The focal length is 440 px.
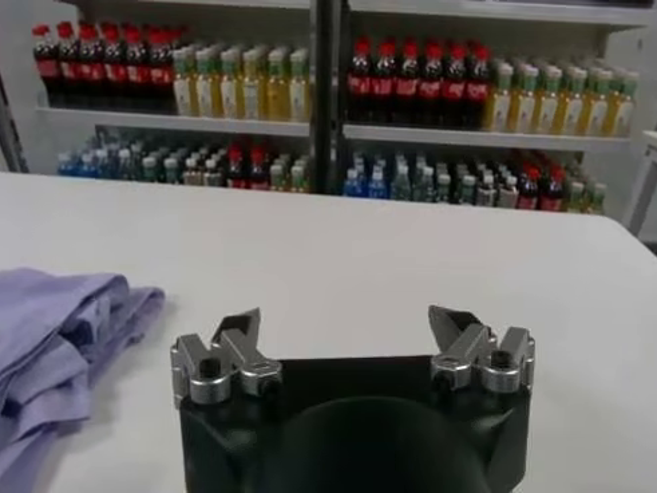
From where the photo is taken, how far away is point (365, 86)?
133.9cm

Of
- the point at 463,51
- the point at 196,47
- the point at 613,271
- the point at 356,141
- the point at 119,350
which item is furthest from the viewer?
the point at 356,141

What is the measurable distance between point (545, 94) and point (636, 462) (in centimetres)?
126.8

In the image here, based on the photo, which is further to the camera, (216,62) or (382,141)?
(382,141)

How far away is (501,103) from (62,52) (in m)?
1.347

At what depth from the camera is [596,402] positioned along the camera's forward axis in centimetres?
30.0

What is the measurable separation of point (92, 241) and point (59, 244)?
33 millimetres

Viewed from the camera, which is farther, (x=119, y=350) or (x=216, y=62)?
(x=216, y=62)

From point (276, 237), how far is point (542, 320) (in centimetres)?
29.6

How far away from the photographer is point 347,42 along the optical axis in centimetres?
127.2

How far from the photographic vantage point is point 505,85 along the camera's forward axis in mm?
1291

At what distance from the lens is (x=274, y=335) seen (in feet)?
1.203

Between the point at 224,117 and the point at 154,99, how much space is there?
0.758 ft

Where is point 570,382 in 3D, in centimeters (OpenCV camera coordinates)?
(18.1, 10.1, 31.8)

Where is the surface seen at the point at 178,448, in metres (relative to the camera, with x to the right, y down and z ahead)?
(-0.090, 0.122, 0.272)

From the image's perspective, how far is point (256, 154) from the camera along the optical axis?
148.6 cm

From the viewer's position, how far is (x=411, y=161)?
5.189ft

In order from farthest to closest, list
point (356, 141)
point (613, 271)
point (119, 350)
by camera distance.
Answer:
point (356, 141), point (613, 271), point (119, 350)

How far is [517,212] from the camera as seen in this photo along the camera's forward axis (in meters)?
0.605

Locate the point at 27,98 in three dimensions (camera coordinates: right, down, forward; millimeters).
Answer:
(-942, -463, 1451)

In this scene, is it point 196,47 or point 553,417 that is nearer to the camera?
point 553,417

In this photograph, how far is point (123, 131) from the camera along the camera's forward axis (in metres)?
1.741

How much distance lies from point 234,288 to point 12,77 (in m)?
1.409
